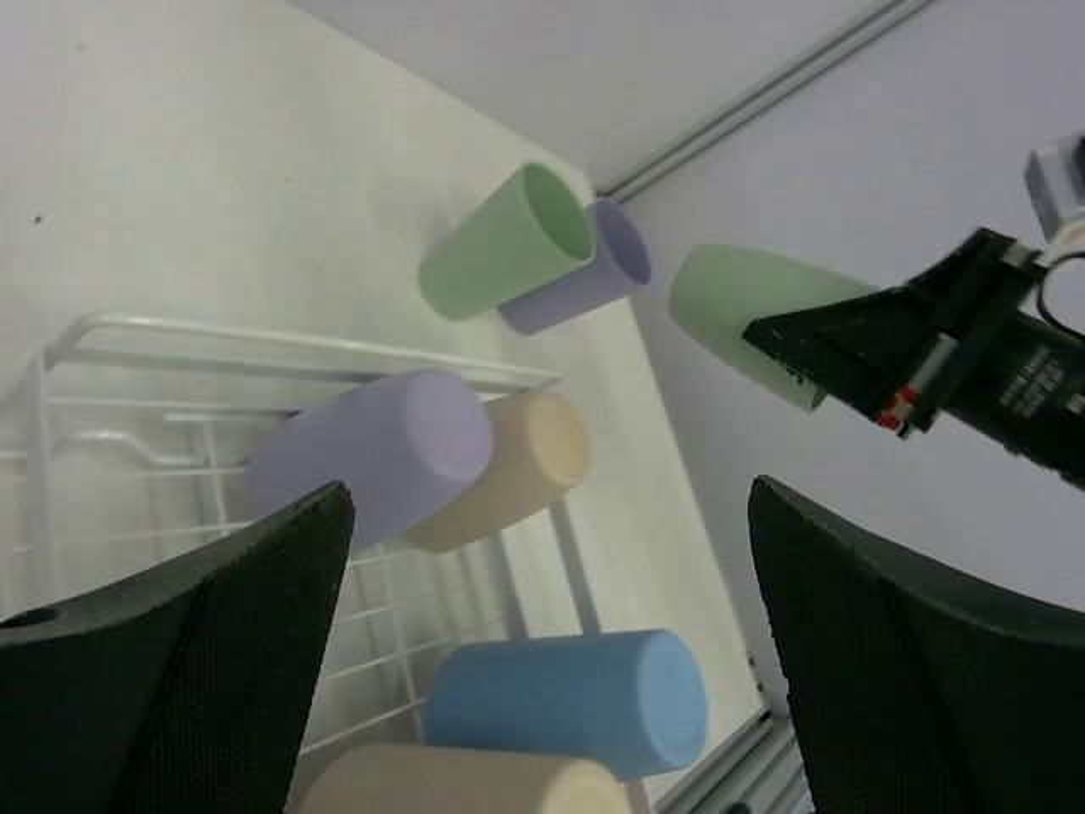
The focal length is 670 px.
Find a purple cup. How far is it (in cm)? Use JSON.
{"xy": [409, 436], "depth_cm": 26.5}
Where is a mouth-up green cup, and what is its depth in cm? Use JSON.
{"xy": [529, 236], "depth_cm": 46.9}
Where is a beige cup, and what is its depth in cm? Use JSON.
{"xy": [539, 458], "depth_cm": 32.9}
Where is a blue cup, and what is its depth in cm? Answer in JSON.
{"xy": [612, 699], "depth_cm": 28.9}
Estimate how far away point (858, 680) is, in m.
0.094
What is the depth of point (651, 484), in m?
0.720
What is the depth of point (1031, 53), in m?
0.671
